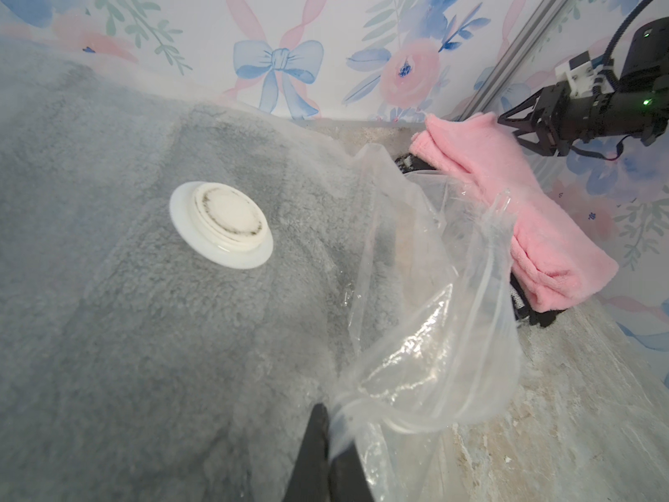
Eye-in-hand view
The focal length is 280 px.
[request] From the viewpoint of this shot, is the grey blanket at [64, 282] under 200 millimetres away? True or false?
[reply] true
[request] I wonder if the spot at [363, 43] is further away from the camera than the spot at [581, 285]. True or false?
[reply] true
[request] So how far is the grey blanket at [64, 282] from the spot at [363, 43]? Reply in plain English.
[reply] The distance separating the grey blanket at [64, 282] and the spot at [363, 43] is roughly 514 millimetres.
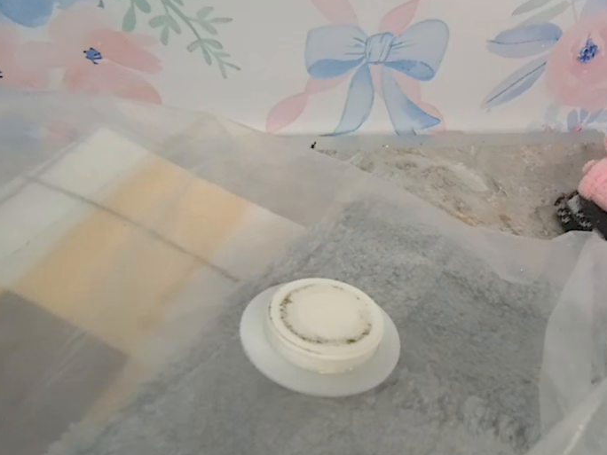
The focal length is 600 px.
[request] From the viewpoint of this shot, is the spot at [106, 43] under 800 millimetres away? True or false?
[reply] true
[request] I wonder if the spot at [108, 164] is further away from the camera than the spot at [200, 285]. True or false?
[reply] true
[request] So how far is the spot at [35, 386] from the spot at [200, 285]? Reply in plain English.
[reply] The distance separating the spot at [35, 386] and the spot at [200, 285] is roughly 76 millimetres.
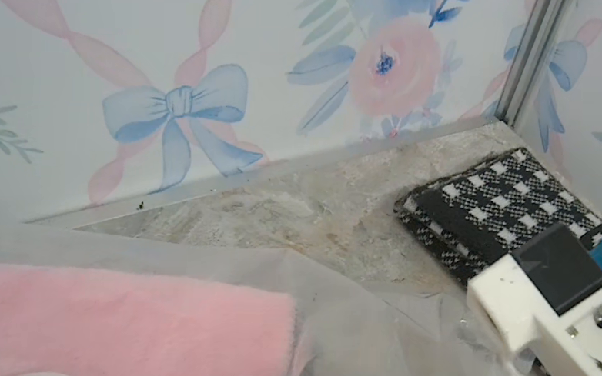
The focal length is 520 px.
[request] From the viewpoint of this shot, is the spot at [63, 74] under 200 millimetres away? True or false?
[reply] false
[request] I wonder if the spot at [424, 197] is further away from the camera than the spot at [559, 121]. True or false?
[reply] false
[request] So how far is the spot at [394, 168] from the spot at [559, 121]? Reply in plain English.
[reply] The distance separating the spot at [394, 168] and the spot at [559, 121] is roughly 295 millimetres.
